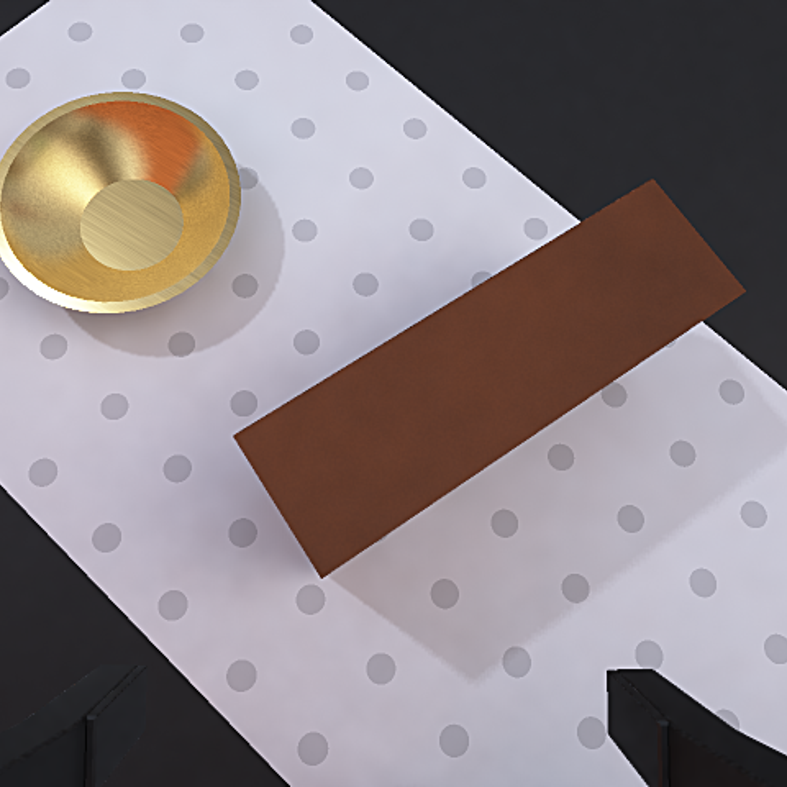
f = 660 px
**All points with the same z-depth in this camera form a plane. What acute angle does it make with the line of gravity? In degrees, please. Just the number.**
75

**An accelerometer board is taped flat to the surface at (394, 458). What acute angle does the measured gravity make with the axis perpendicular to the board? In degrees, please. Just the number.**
0

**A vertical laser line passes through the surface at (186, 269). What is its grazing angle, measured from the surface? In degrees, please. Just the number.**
46

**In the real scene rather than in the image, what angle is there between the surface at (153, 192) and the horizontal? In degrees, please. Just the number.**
1

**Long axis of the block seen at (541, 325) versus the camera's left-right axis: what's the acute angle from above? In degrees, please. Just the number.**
34

